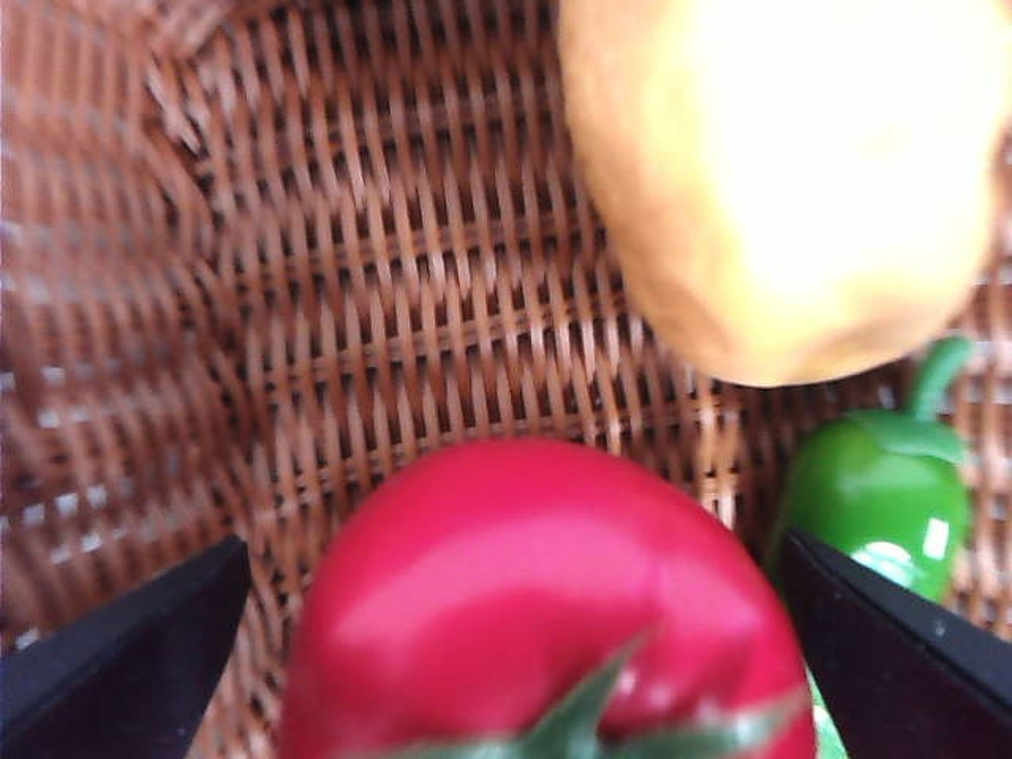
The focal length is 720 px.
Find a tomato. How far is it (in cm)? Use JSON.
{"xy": [546, 609], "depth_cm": 8.7}
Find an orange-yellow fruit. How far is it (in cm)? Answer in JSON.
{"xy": [785, 176], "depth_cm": 9.6}
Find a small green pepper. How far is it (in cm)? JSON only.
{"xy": [878, 498], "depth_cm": 12.7}
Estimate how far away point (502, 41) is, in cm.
14.5
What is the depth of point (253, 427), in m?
0.153
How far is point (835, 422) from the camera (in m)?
0.134
